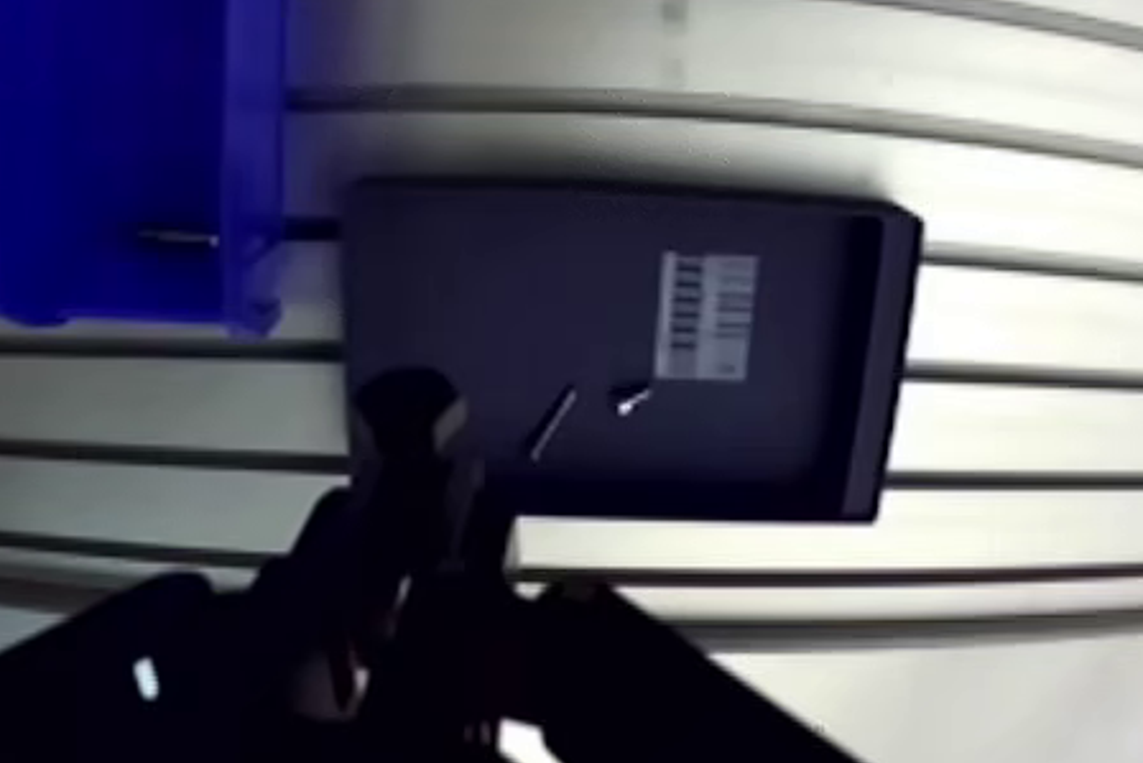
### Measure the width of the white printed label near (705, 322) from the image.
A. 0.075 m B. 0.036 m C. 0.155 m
B

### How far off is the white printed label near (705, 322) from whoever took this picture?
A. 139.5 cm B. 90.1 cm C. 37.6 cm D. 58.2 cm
C

